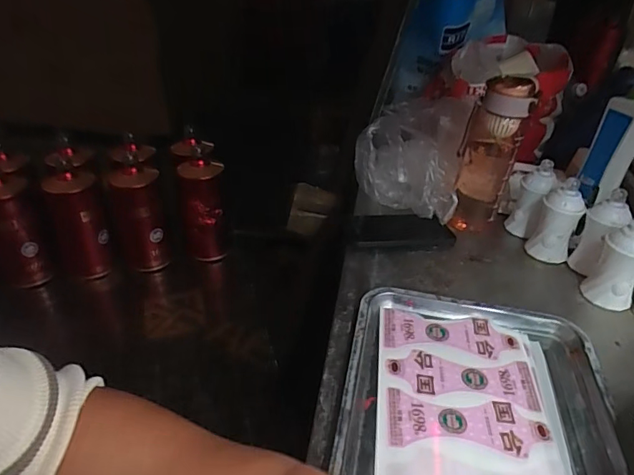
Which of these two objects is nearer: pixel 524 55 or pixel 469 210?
pixel 469 210

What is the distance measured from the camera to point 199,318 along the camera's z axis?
772 mm

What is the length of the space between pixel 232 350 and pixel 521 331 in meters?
0.399

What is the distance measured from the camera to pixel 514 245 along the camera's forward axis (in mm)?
715

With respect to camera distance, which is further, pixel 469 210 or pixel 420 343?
pixel 469 210

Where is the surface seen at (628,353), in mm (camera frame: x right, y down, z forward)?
(360, 134, 539)

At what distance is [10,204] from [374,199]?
2.010 feet

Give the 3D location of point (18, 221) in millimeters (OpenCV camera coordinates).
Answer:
(-507, -27, 793)

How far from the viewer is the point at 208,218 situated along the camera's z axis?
0.833 m

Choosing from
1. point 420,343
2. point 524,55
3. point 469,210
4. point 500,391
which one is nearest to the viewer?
point 500,391

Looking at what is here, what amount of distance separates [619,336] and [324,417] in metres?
0.381

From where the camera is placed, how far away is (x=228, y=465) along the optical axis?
0.858 feet

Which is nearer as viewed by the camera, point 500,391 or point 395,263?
point 500,391

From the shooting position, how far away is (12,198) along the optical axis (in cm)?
77.8

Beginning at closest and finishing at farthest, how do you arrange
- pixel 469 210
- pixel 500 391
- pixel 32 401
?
pixel 32 401, pixel 500 391, pixel 469 210

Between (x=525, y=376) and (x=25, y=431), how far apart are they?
0.447 meters

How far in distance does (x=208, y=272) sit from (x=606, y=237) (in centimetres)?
66.4

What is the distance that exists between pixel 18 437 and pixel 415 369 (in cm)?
35.3

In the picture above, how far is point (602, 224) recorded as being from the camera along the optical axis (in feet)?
2.031

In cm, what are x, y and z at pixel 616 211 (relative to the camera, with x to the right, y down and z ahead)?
(39.4, -3.4, 61.4)

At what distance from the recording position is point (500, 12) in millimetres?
1047

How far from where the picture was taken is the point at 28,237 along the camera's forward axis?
2.641 feet

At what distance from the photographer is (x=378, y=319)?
1.799ft
